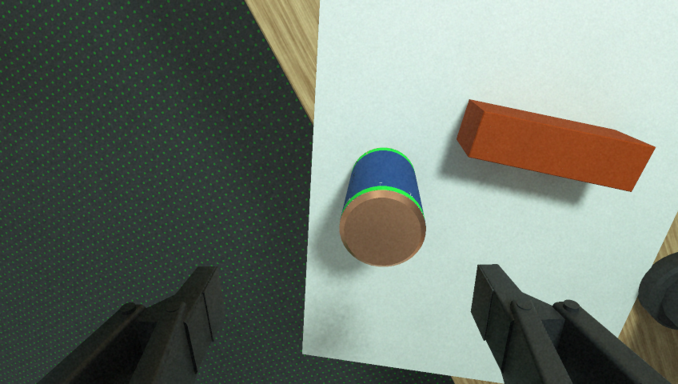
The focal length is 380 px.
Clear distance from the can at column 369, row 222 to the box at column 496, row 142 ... 4.9 centimetres
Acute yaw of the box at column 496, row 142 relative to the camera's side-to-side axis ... 11°
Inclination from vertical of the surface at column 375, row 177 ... 0°
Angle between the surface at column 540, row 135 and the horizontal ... 0°
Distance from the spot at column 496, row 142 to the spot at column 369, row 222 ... 12.6 centimetres
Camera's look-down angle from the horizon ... 66°
